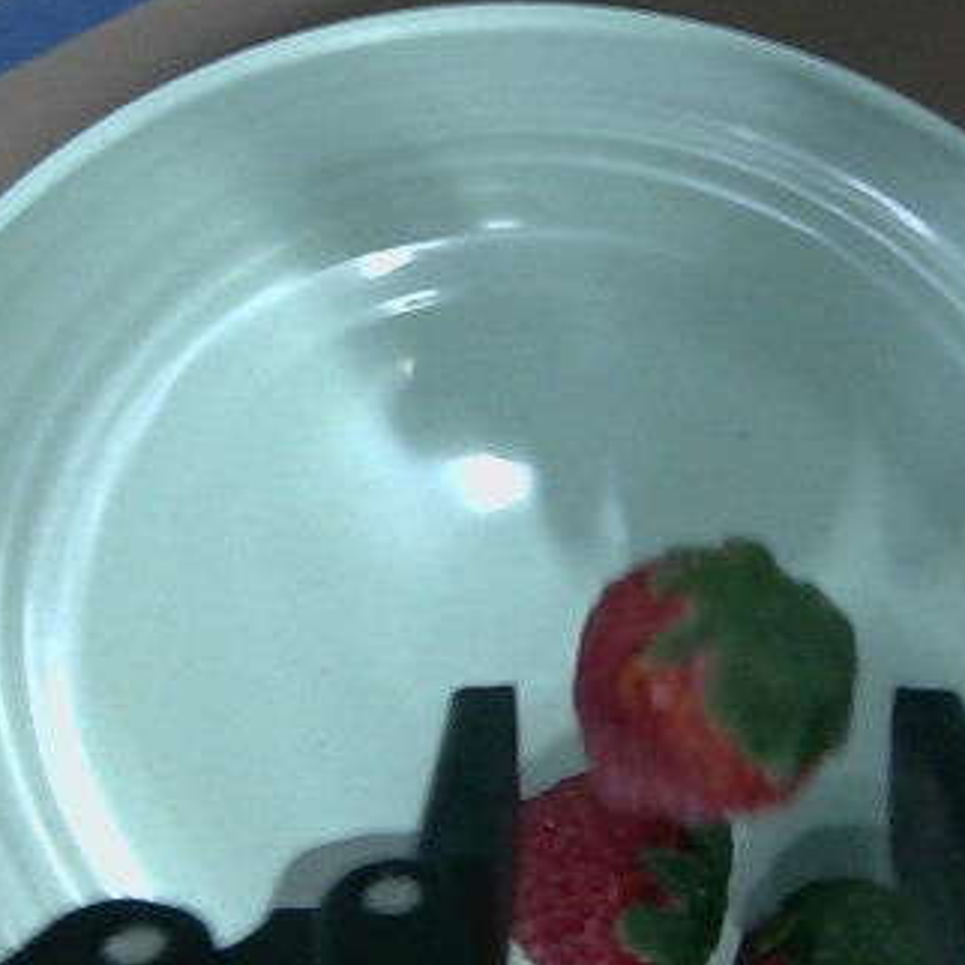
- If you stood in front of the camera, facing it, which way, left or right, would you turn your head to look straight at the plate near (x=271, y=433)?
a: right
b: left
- a
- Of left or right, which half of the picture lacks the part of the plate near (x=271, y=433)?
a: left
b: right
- b
